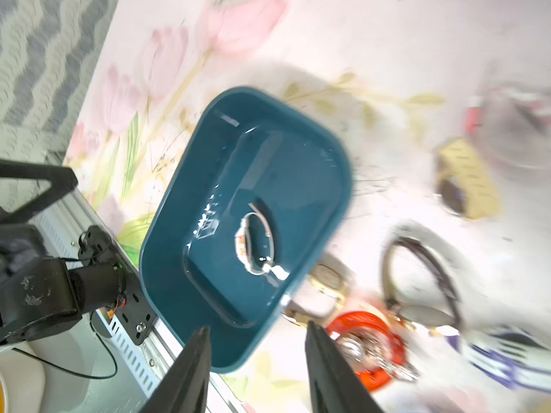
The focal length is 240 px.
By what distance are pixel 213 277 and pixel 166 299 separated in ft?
0.194

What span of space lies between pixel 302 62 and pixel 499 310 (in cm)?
27.5

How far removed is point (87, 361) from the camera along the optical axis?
401 mm

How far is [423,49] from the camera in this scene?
0.741 feet

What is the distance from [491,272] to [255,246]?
0.211 meters

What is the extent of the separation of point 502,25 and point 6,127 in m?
0.674

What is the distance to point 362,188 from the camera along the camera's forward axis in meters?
0.245

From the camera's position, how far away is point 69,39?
387 millimetres

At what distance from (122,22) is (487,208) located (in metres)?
0.530

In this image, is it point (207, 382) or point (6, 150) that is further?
point (6, 150)

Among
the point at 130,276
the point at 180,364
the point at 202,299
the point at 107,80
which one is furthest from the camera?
the point at 107,80

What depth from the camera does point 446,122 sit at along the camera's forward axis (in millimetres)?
221

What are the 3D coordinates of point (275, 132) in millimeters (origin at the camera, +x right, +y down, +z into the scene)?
(-1, -78, 273)

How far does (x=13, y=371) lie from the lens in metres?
0.411

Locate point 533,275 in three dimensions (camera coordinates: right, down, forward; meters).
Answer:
(0.197, 0.049, 0.204)

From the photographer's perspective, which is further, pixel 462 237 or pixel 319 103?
pixel 319 103

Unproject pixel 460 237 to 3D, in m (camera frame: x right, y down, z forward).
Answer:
(0.155, 0.025, 0.218)

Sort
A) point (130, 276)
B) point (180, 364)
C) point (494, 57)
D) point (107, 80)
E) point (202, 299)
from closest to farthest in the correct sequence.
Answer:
point (180, 364)
point (494, 57)
point (202, 299)
point (130, 276)
point (107, 80)

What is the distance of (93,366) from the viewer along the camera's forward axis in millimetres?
395

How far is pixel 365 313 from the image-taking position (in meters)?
0.244

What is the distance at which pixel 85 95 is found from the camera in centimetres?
45.3

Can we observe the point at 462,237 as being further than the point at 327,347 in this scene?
Yes

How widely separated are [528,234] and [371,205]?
111 mm
